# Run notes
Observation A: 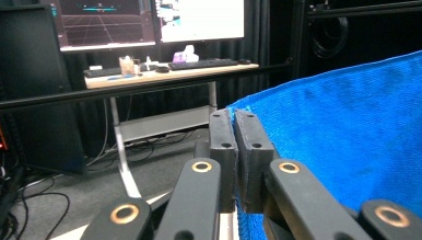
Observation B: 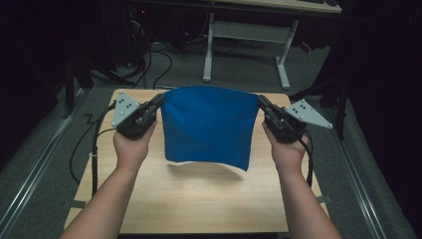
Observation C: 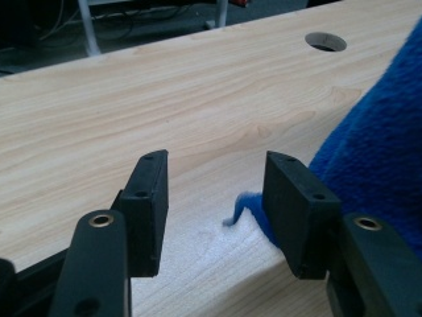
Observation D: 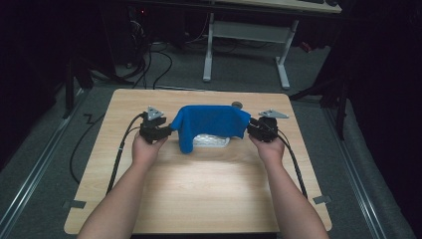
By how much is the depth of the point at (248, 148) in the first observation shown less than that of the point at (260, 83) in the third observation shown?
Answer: 0.21 meters
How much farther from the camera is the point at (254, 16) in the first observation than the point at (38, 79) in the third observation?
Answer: 2.06 meters
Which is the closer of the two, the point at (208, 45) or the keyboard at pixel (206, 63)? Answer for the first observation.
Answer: The keyboard at pixel (206, 63)
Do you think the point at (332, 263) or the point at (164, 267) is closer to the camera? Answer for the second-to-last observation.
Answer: The point at (332, 263)
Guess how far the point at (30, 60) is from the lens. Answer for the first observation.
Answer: 1.32 meters
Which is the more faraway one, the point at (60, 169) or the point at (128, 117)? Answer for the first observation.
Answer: The point at (128, 117)
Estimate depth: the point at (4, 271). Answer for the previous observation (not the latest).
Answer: 0.05 meters
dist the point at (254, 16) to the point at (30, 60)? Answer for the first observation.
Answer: 1.90 meters
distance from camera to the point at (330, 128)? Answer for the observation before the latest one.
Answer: 0.26 meters
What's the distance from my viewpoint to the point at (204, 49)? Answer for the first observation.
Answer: 1.91 meters
